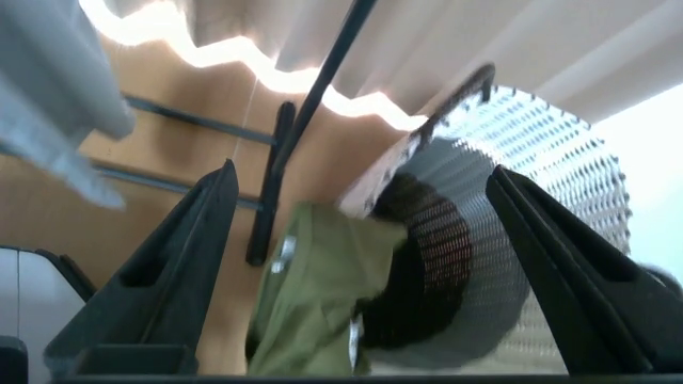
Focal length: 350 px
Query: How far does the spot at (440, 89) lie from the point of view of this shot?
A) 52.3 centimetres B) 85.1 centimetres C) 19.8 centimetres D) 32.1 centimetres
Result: B
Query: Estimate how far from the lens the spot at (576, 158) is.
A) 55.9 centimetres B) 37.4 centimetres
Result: A
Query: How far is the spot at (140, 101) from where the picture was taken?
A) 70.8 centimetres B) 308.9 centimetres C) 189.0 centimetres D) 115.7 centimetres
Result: A
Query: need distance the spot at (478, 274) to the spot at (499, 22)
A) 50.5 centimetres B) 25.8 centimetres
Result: A
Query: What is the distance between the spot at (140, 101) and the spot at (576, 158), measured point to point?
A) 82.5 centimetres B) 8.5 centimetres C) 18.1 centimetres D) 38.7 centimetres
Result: A
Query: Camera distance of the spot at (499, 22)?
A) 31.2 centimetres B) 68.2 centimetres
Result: B
